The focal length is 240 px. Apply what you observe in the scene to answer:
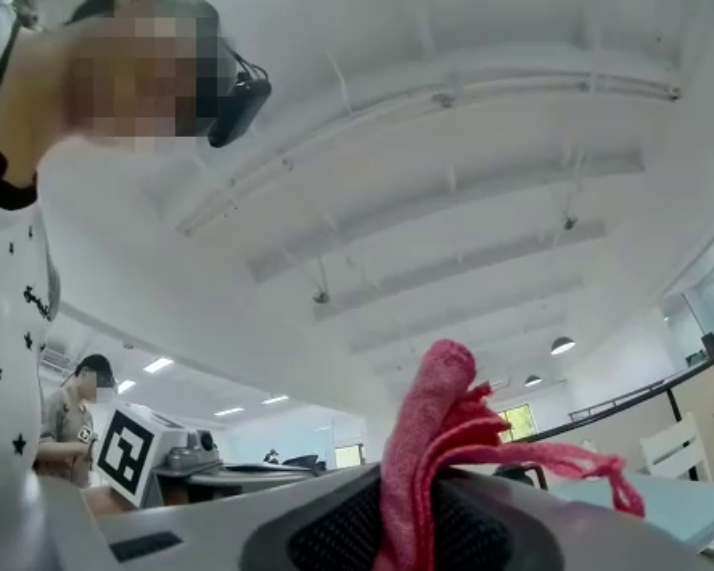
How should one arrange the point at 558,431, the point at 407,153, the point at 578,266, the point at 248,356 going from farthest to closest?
the point at 578,266 → the point at 248,356 → the point at 407,153 → the point at 558,431

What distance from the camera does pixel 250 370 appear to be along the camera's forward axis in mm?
3125

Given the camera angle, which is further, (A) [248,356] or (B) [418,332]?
(B) [418,332]

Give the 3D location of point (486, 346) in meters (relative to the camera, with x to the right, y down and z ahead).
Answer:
(3.373, 1.524, 5.557)

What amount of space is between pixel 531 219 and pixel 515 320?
2.834 meters

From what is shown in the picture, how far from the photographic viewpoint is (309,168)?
2411 millimetres

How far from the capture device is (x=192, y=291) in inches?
106.72

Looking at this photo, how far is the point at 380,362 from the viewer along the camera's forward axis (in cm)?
594.4

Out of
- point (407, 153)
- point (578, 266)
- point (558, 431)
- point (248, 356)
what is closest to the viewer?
point (558, 431)

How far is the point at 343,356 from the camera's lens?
5366mm

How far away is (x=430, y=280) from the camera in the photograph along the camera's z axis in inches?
152.06

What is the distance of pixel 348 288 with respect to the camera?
13.334 ft

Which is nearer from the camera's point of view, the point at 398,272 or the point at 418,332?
the point at 398,272

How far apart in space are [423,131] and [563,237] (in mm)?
3056

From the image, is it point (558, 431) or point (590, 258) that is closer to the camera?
point (558, 431)

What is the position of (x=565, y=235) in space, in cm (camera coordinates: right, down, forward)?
(344.4, -105.4, 323.5)

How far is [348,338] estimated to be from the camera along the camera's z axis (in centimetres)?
520.8

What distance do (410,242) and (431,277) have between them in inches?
30.62

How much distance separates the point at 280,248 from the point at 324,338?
2397 mm

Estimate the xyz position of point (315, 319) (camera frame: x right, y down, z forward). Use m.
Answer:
(-0.744, 0.591, 4.381)

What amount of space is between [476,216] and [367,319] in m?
2.749

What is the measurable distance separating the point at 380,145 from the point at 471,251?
225.8 cm

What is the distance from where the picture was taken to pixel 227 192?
2.243 m
